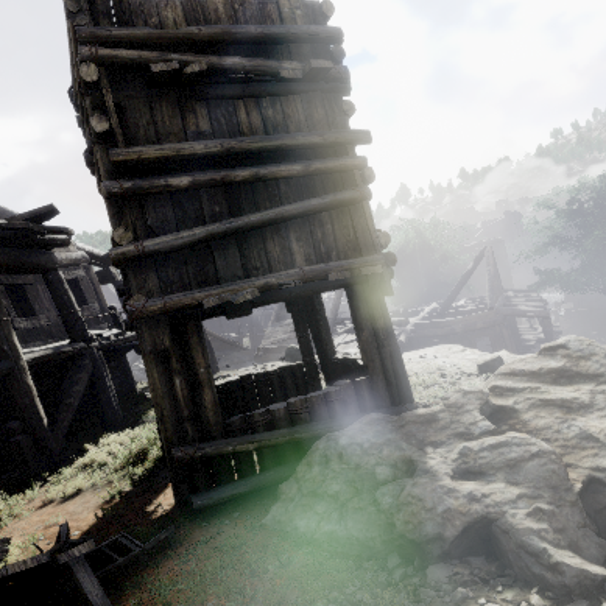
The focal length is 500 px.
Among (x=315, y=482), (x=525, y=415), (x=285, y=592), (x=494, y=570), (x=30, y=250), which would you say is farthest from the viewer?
(x=30, y=250)

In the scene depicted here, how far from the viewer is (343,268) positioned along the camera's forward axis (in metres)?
7.49

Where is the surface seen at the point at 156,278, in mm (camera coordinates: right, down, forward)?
(-1844, -285, 6864)

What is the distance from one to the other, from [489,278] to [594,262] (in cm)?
1296

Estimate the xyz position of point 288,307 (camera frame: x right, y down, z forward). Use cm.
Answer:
(-24, 14, 1091)

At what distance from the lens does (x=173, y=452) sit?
6.67m

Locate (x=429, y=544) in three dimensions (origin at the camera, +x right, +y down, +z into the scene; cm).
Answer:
(119, 228, 439)

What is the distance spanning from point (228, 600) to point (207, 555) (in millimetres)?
974

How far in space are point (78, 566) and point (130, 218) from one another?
161 inches

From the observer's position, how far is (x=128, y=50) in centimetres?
686

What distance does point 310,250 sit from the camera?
24.9ft

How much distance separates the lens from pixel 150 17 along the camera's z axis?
7.15m

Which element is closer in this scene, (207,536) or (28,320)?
(207,536)

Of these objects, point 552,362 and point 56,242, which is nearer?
point 552,362

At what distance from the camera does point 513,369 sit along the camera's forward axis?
6065 millimetres

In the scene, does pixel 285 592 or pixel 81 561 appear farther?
pixel 81 561

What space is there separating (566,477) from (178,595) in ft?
12.8

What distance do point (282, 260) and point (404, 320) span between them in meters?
18.9

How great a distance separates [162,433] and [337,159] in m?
4.63

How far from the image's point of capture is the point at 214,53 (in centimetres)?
738

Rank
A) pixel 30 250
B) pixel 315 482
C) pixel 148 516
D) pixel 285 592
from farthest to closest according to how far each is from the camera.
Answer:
pixel 30 250
pixel 148 516
pixel 315 482
pixel 285 592

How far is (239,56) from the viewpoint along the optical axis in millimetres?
7298

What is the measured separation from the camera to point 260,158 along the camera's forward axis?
7.46m
